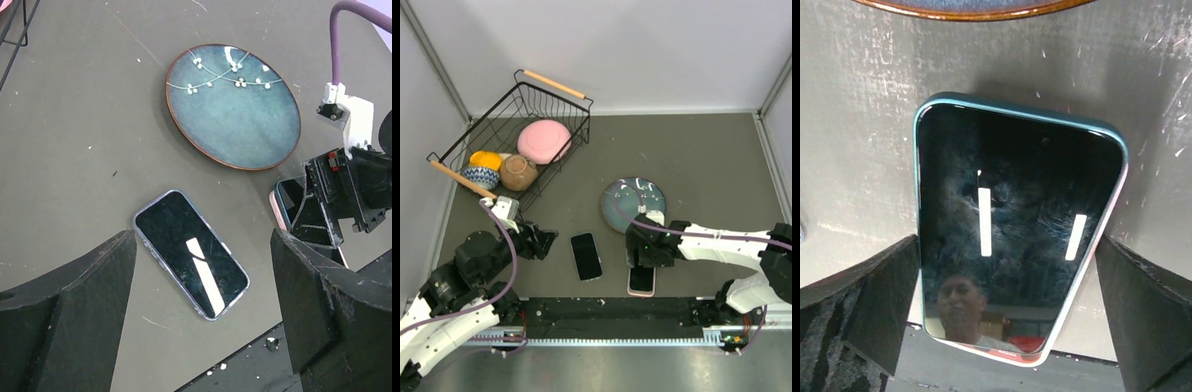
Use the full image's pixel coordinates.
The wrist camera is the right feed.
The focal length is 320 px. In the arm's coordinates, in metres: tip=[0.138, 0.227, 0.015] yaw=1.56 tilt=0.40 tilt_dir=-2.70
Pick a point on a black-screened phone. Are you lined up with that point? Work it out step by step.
Black-screened phone: at (1017, 228)
Going straight down, the gripper lands at: (1009, 242)
Gap right in the image ≈ 0.007 m
Gap up in the image ≈ 0.019 m
Image right, in the arm's axes = (cos(yaw), sin(yaw)) = (cos(1.56), sin(1.56)) = (0.011, 1.000)
Image up, in the arm's axes = (-sin(yaw), cos(yaw)) = (-1.000, 0.011)
Move = gap right * image right + gap up * image up = 0.007 * (0.011, 1.000) + 0.019 * (-1.000, 0.011) = (-0.019, 0.007) m
New position = tip + move = (0.138, 0.227) + (-0.019, 0.007) = (0.119, 0.234) m
Distance to move = sqrt((-0.019)^2 + 0.007^2) = 0.02025 m
Lined up (within 0.02 m)? 0.02025 >= 0.02, so no
